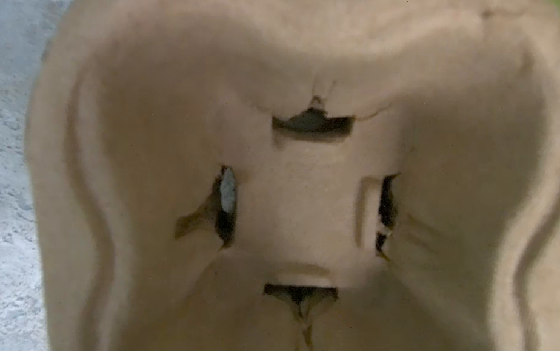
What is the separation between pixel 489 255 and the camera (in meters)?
0.080

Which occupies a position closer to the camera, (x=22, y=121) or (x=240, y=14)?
(x=240, y=14)

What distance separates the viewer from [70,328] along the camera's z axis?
0.252 feet

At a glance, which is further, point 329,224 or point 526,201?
point 329,224

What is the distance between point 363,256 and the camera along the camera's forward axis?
115 mm

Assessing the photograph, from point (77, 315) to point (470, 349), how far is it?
0.081m

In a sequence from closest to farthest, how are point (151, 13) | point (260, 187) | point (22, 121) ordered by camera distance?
point (151, 13), point (260, 187), point (22, 121)

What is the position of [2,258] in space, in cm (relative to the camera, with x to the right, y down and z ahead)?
(-10.3, 2.9, 15.3)

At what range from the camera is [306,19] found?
7.0cm

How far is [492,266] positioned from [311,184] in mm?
50

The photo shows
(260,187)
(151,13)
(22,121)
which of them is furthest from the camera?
(22,121)

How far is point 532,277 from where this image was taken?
2.96 inches

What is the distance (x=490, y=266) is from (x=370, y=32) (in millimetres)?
49

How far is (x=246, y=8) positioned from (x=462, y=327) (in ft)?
0.248

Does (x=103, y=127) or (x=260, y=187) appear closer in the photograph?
(x=103, y=127)

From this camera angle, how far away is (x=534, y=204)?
0.243ft

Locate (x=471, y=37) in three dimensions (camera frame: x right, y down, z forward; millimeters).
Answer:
(33, -21, 71)

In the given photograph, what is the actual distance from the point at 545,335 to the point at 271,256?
0.069 m

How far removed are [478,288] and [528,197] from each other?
0.067 feet

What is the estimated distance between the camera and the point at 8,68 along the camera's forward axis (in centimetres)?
14.7

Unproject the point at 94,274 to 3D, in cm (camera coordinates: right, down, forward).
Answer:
(-3.4, 1.7, 7.5)

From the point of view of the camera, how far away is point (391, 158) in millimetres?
108

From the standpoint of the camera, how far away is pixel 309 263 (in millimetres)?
117
